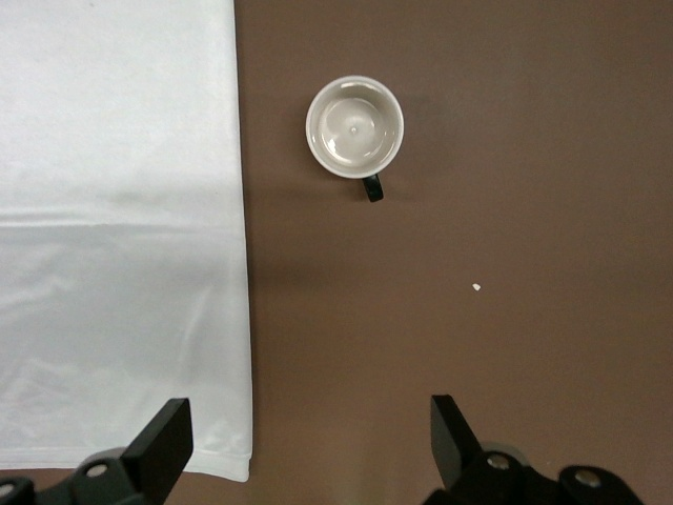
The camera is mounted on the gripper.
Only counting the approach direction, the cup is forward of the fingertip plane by 32 cm.
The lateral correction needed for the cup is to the right.
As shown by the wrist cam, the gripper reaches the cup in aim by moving up.
